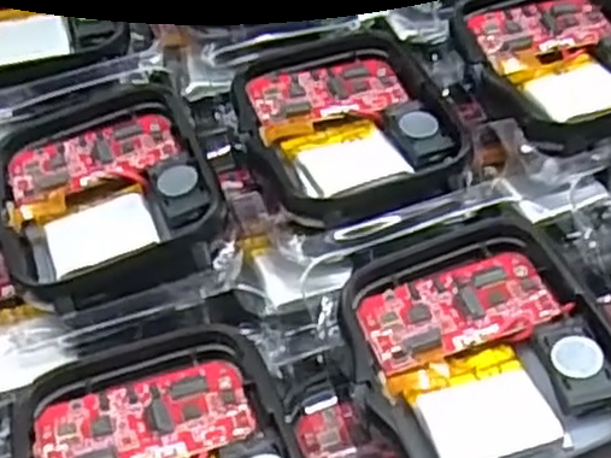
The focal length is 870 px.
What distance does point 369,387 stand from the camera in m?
0.13

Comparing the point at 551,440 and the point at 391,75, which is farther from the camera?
the point at 391,75

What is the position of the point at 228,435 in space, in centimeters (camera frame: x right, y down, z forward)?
(-1.1, 3.0, 12.7)

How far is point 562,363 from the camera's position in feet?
0.41

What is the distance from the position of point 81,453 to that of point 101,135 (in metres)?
0.07

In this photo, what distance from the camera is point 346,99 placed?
16.9 cm

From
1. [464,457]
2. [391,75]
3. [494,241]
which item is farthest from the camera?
[391,75]

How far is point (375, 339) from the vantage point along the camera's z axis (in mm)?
133

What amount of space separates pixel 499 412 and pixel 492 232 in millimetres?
32

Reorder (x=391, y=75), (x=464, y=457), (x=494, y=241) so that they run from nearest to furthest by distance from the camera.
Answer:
(x=464, y=457), (x=494, y=241), (x=391, y=75)

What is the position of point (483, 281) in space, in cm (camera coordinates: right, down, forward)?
(2.9, 0.8, 13.9)

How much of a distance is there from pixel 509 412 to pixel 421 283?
0.03m

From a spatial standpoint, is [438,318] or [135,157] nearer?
[438,318]

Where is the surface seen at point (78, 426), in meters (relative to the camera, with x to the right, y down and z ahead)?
(-0.033, 0.028, 0.127)

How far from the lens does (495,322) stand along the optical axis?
0.13 meters

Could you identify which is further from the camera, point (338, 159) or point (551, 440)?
point (338, 159)

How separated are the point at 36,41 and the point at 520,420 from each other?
124mm

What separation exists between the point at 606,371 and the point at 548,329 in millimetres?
11

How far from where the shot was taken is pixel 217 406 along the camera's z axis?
0.425ft

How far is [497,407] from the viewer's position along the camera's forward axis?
0.12 metres

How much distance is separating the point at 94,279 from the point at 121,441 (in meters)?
0.03

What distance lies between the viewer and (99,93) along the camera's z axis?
0.17 m

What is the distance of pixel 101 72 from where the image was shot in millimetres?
177
